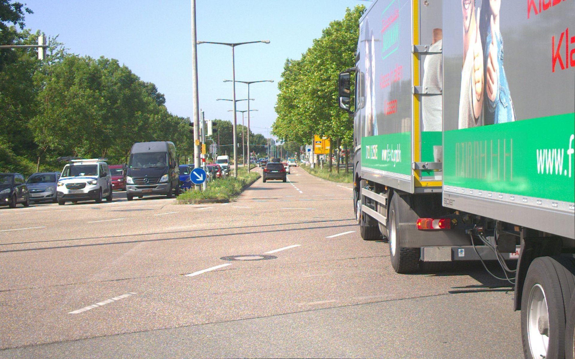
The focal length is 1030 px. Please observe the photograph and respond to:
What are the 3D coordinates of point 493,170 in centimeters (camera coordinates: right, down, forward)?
(150, -4, 739)

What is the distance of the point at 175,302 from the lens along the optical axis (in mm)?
10990

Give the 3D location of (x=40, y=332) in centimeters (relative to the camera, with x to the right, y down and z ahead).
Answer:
(-223, 142, 935)

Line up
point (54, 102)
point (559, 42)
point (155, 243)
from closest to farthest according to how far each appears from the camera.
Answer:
point (559, 42)
point (155, 243)
point (54, 102)

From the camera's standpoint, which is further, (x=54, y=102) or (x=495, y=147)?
(x=54, y=102)

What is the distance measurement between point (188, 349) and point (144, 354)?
36 centimetres

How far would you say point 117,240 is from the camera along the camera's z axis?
19.2m

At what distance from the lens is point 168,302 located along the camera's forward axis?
1108 centimetres

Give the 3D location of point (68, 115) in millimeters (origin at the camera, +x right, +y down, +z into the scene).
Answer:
(-15653, -4306, 74033)

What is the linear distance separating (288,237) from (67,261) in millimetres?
4768

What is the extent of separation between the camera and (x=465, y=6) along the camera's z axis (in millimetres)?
8336

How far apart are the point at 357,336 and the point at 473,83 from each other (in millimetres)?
2374

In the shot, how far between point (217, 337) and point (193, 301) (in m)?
2.21

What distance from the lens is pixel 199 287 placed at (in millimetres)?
12176

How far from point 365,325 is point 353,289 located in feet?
8.01

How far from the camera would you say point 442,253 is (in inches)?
418

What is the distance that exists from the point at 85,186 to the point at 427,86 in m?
33.7

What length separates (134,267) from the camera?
14405mm

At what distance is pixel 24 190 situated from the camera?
4127 cm

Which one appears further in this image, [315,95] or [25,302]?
[315,95]

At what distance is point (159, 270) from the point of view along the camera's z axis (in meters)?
14.1

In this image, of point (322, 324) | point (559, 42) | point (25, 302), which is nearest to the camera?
point (559, 42)

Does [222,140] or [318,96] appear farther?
[318,96]
